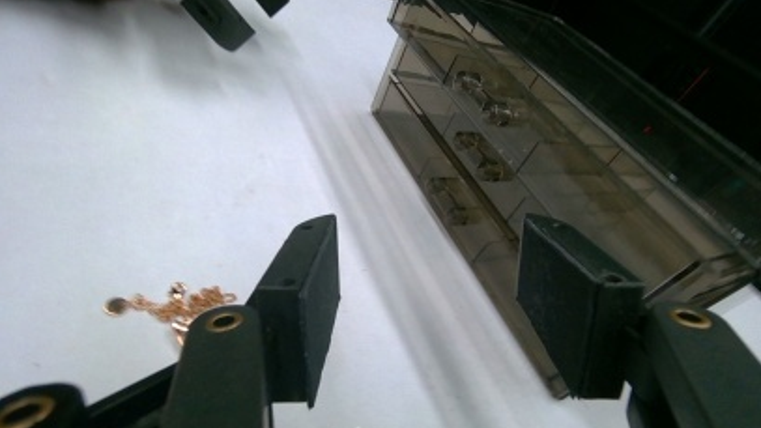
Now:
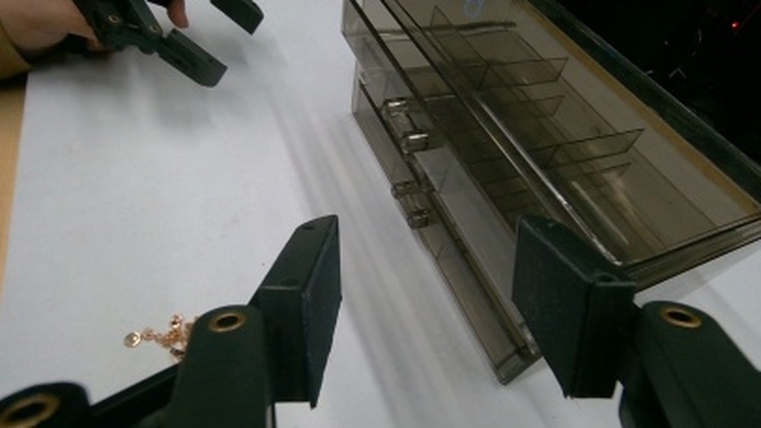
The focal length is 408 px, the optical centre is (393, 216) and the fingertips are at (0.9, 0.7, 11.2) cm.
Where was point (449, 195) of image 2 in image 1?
[524, 180]
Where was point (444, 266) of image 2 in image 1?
[483, 269]
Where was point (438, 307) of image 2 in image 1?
[478, 311]
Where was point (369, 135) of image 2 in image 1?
[393, 134]
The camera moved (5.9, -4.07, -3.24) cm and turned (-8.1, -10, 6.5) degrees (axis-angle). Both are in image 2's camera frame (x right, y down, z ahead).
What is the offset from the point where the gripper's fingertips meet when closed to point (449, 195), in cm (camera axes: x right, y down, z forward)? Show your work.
Match in image 1: (524, 180)
Lens distortion: small
With the camera's turn undone = (524, 180) rotated by (8.1, 10, -6.5) degrees = (604, 95)
Disparity in x = 604 - 449 = 155 px
Pixels from centre = 604 - 393 = 211 px
Depth = (focal length * move right - pixels from centre * move ahead) / disparity = (408 * 5.9 - 211 * (-3.24)) / 155 = (2407.2 - (-683.64)) / 155 = 3090.84 / 155 = 19.9 cm
Right of the camera = (x - centre x) * depth / focal length = (449 - 393) * 19.9 / 408 = 2.7 cm
Down from the camera = (y - centre y) * depth / focal length = (195 - 216) * 19.9 / 408 = -1.0 cm
From the fingertips = (right, down, depth) - fingertips = (2.7, -1.0, 19.9) - (0.9, 0.7, 11.2) = (1.8, -1.7, 8.7) cm
Between the fingers? no
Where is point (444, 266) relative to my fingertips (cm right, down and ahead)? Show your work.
Match in image 1: (483, 269)
Lens distortion: small
With the camera's turn undone = (483, 269) rotated by (8.1, 10, -6.5) degrees = (563, 197)
Disparity in x = 563 - 444 = 119 px
Pixels from centre = 563 - 393 = 170 px
Depth = (focal length * move right - pixels from centre * move ahead) / disparity = (408 * 5.9 - 170 * (-3.24)) / 119 = (2407.2 - (-550.8)) / 119 = 2958 / 119 = 24.9 cm
Right of the camera = (x - centre x) * depth / focal length = (444 - 393) * 24.9 / 408 = 3.1 cm
Down from the camera = (y - centre y) * depth / focal length = (266 - 216) * 24.9 / 408 = 3.1 cm
From the fingertips = (right, down, depth) - fingertips = (3.1, 3.1, 24.9) - (0.9, 0.7, 11.2) = (2.2, 2.4, 13.7) cm
Between the fingers? no
